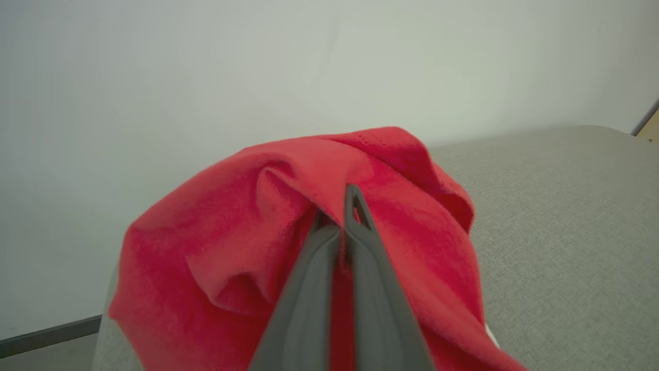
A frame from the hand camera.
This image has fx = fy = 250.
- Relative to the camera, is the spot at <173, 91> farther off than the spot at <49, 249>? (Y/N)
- N.
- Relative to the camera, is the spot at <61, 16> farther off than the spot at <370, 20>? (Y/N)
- N.
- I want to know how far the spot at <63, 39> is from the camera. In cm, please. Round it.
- Approx. 25 cm.
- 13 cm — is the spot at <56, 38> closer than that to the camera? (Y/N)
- N.
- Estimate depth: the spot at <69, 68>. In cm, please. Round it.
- Approx. 26 cm.
